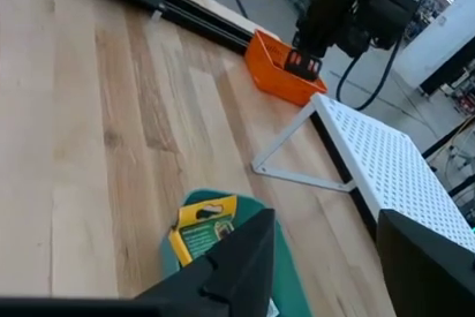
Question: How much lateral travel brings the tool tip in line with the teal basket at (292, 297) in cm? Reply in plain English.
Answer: I need to move sideways to line up with the teal basket at (292, 297), and the move is 1 cm left.

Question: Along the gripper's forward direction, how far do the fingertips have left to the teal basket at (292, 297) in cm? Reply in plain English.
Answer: In the gripper's forward direction, the gap from the tips to the teal basket at (292, 297) measures 17 cm.

